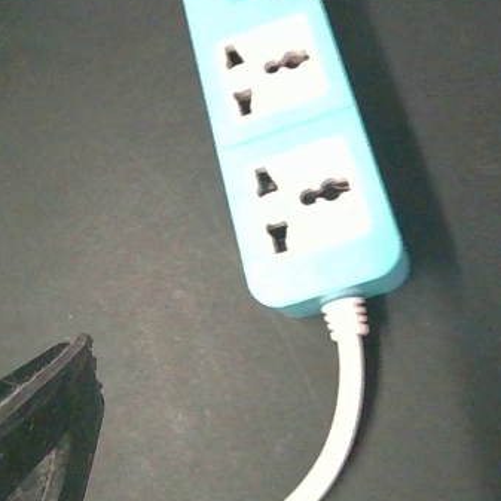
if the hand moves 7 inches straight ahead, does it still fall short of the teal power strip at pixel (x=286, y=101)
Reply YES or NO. NO.
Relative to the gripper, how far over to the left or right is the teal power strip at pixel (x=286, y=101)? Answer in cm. 1.0 to the left
